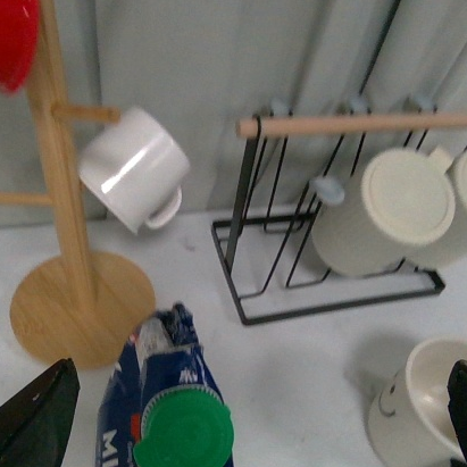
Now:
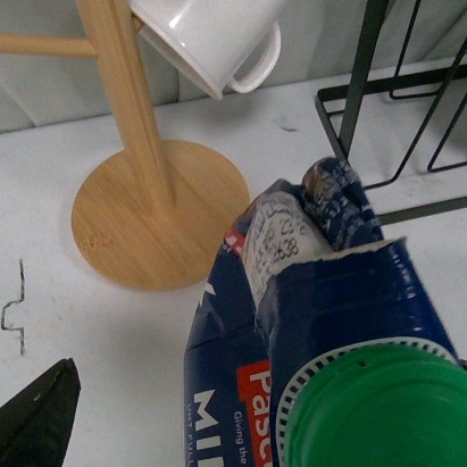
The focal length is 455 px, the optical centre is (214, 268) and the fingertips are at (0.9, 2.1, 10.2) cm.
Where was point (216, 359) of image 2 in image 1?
[119, 411]
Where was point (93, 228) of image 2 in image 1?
[28, 318]
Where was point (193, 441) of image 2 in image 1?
[100, 464]
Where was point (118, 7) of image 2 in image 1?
[72, 177]
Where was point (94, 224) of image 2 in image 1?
[29, 314]
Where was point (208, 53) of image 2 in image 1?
[129, 207]
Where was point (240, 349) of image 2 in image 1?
[133, 404]
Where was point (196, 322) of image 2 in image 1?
[107, 389]
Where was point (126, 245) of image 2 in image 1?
[54, 333]
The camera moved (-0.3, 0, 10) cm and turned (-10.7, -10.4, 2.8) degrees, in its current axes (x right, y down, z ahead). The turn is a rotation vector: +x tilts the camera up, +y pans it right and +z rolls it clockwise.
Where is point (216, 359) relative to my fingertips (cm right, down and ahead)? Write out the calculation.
Same point in image 1: (119, 411)
Lens distortion: small
Corrected for the turn = (119, 411) rotated by (10.7, 10.4, -2.8) degrees = (210, 322)
Parallax in y = 322 - 359 = -37 px
Pixels from centre = 322 - 268 = 54 px
Depth = (focal length * move down - pixels from centre * move ahead) / parallax = (455 * 0 - 54 * 10) / (-37) = (0 - 540) / (-37) = -540 / (-37) = 14.6 cm
Right of the camera = (x - centre x) * depth / focal length = (216 - 214) * 14.6 / 455 = 0.1 cm
Down from the camera = (y - centre y) * depth / focal length = (359 - 268) * 14.6 / 455 = 2.9 cm
From the fingertips = (right, down, depth) - fingertips = (0.1, 2.9, 14.6) - (0.9, 2.1, 10.2) = (-0.8, 0.8, 4.4) cm
Between the fingers? no
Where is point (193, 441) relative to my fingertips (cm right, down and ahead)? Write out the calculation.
Same point in image 1: (100, 464)
Lens distortion: small
Corrected for the turn = (100, 464) rotated by (10.7, 10.4, -2.8) degrees = (196, 369)
Parallax in y = 369 - 441 = -72 px
Pixels from centre = 369 - 268 = 101 px
Depth = (focal length * move down - pixels from centre * move ahead) / parallax = (455 * 0 - 101 * 10) / (-72) = (0 - 1010) / (-72) = -1010 / (-72) = 14.0 cm
Right of the camera = (x - centre x) * depth / focal length = (193 - 214) * 14.0 / 455 = -0.6 cm
Down from the camera = (y - centre y) * depth / focal length = (441 - 268) * 14.0 / 455 = 5.3 cm
From the fingertips = (right, down, depth) - fingertips = (-0.6, 5.3, 14.0) - (0.9, 2.1, 10.2) = (-1.5, 3.2, 3.8) cm
Between the fingers? no
